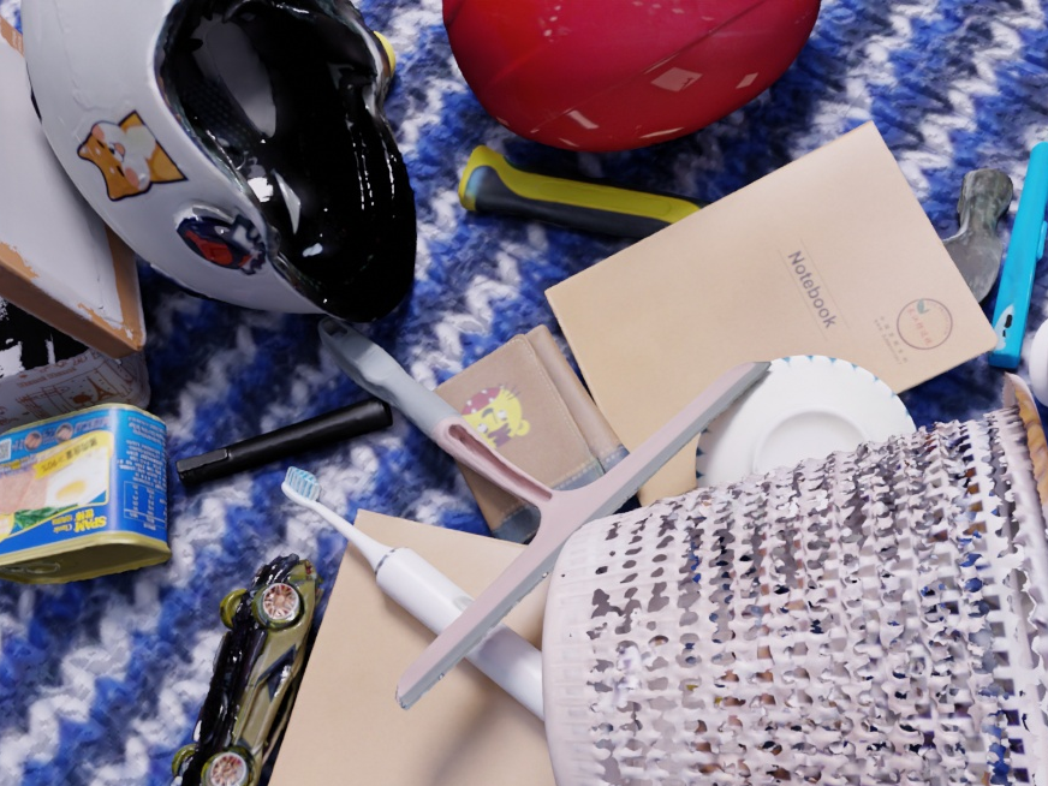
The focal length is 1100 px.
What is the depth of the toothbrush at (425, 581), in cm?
56.4
